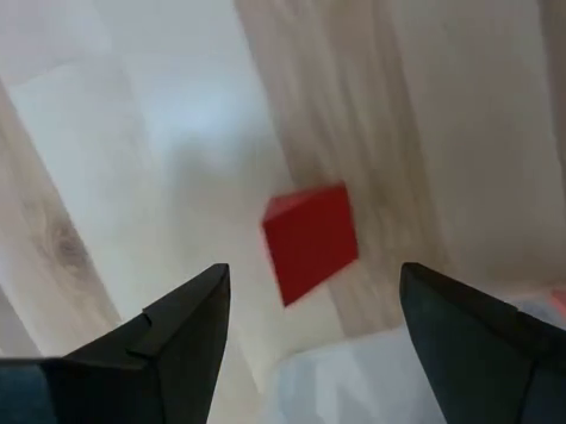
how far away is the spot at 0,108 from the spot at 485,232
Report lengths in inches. 7.1 in.
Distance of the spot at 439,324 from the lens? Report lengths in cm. 8.5 cm.
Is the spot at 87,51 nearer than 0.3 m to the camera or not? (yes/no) Yes.
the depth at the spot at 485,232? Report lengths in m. 0.142 m.
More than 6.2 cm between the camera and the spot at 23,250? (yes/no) Yes.
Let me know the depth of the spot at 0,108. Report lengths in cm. 13.5 cm.
